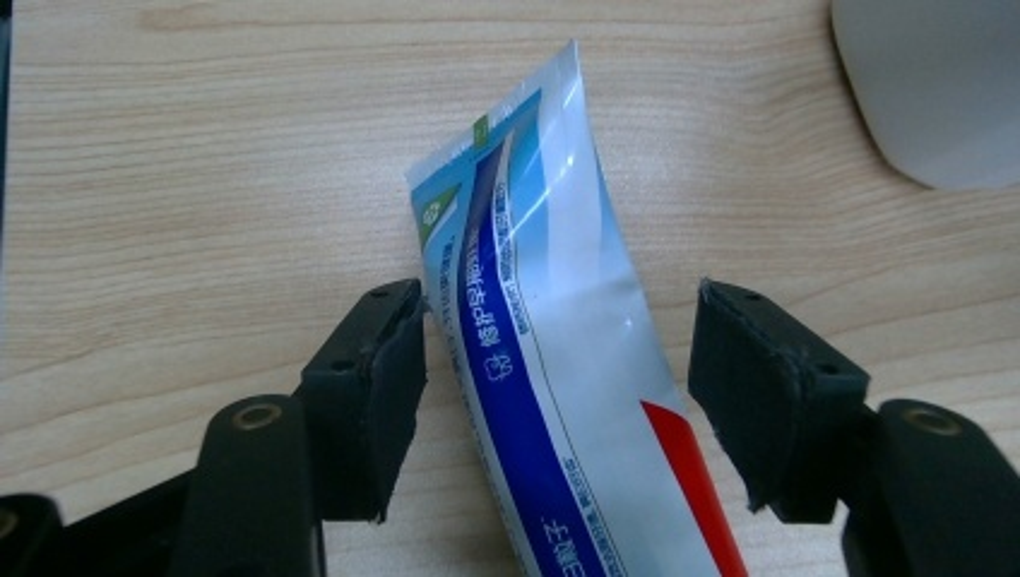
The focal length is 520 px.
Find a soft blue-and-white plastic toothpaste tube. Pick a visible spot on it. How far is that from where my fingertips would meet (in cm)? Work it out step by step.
Where the fingertips would meet: at (555, 323), depth ≈ 11.4 cm
Soft blue-and-white plastic toothpaste tube: at (537, 296), depth ≈ 10.0 cm
Ahead = object depth - fingertip depth = 10.0 - 11.4 = -1.4 cm
Right of the fingertips ≈ -0.4 cm
Down from the fingertips ≈ -0.6 cm
Distance = √(ahead² + right² + down²) = √((-1.4)² + (-0.4)² + (-0.6)²) = 1.6 cm
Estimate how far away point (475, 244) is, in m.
0.10
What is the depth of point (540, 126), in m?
0.10
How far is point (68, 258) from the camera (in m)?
0.14
